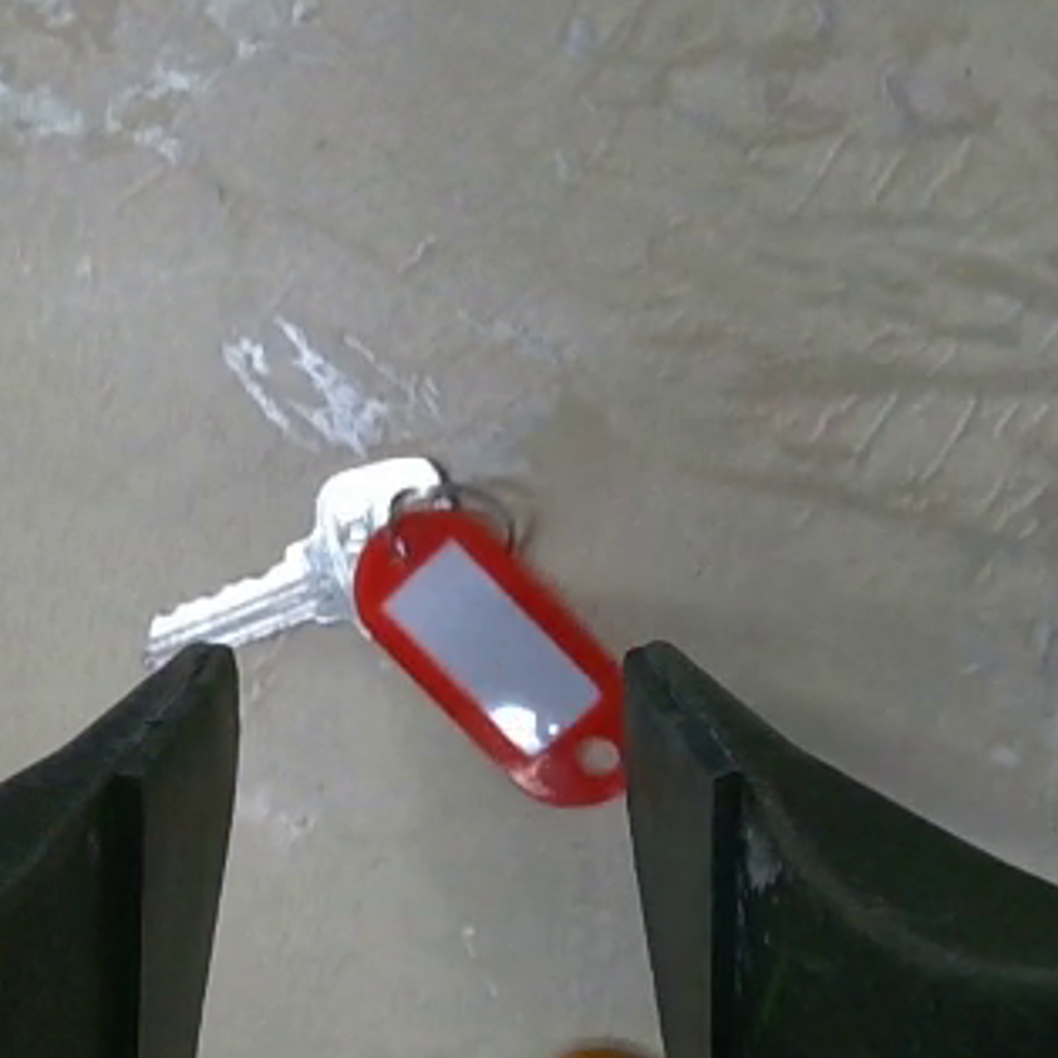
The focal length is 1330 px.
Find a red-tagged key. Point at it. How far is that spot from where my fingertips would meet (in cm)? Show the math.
Where the fingertips would meet: pixel (426, 670), depth ≈ 15.0 cm
Red-tagged key: pixel (463, 614), depth ≈ 18.1 cm
Ahead = object depth - fingertip depth = 18.1 - 15.0 = 3.1 cm
Right of the fingertips ≈ 0.5 cm
Down from the fingertips ≈ -0.4 cm
Straight-line distance = √(ahead² + right² + down²) = √(3.1² + 0.5² + (-0.4)²) = 3.2 cm
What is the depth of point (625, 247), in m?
0.172
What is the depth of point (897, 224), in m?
0.164
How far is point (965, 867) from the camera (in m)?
0.084
